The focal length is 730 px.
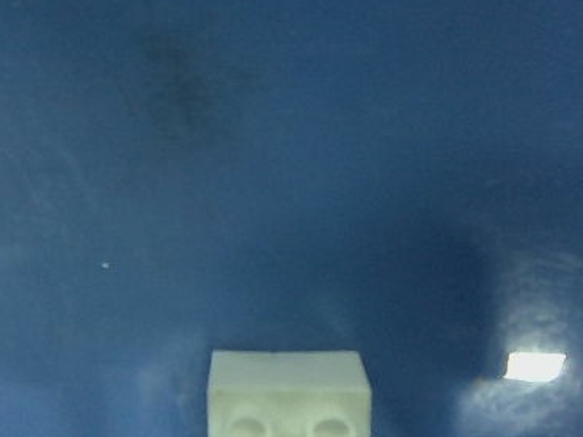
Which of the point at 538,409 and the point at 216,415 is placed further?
the point at 538,409

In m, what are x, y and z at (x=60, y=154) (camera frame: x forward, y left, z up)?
(0.165, 0.054, 0.015)

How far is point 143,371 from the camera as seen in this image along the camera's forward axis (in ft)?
0.572

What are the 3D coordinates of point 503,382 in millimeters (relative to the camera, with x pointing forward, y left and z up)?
(178, -50, -39)

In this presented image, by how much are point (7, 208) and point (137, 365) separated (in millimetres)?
48

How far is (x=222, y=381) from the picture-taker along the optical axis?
159mm

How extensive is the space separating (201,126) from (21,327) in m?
0.065

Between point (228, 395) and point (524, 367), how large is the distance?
7.1 cm

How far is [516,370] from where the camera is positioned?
17.7 centimetres

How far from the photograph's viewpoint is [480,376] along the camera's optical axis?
177mm

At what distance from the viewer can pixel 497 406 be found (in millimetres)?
179

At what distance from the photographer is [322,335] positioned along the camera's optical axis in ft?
0.570

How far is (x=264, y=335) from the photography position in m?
0.173

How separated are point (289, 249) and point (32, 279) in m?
0.061

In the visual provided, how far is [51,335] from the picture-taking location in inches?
6.74

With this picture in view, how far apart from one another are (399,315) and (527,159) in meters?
0.045

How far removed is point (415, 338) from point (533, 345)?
0.027 metres

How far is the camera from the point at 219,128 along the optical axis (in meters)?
0.165

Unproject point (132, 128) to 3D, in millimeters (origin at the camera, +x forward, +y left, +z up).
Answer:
(165, 36, 21)
